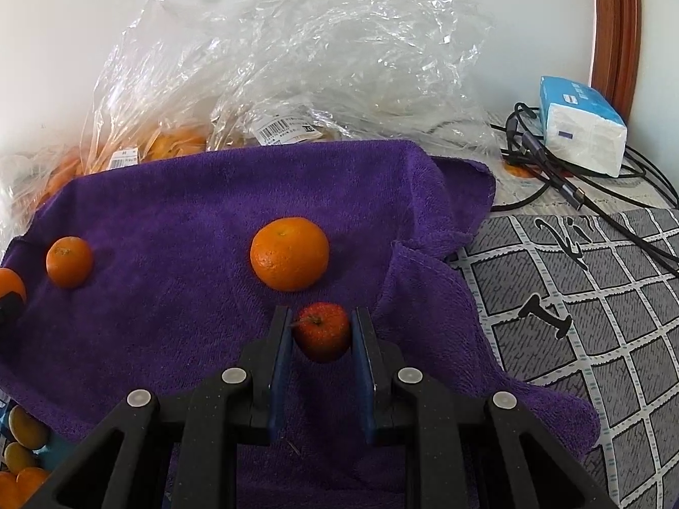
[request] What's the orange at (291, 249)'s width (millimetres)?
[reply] 40 millimetres.
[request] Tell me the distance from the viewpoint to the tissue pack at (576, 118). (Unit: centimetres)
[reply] 19.9 centimetres.
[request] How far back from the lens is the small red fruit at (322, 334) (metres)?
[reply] 0.108 metres.
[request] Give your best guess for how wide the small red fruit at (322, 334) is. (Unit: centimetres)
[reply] 2.1 centimetres.
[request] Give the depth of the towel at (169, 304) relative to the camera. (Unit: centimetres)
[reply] 16.2 centimetres.
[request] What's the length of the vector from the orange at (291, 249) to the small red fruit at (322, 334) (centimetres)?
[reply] 5.2 centimetres.
